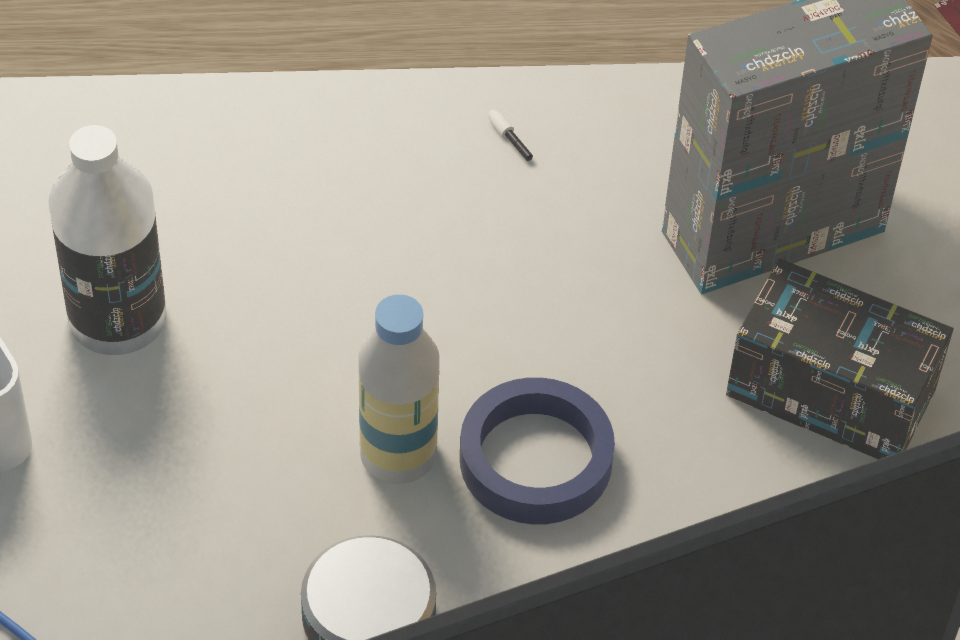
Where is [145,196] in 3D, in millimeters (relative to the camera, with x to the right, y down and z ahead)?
(-218, -80, 1639)

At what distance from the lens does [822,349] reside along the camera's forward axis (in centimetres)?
165.5

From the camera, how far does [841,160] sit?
1716 mm

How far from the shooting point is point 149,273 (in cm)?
167.9

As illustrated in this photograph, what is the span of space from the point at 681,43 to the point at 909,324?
5.099 ft

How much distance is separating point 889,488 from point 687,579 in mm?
98

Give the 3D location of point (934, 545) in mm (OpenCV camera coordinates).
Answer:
(209, 104, 1157)

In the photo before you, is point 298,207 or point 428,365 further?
point 298,207

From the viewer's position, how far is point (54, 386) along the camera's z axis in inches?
67.20

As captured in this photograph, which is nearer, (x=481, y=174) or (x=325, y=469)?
(x=325, y=469)

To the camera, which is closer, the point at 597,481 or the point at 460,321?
the point at 597,481

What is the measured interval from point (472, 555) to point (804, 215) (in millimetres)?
342

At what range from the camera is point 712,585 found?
109.7 cm

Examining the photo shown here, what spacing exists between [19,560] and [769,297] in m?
0.523

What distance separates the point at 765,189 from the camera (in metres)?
1.704

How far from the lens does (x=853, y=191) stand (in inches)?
68.97

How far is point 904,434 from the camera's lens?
5.432 ft
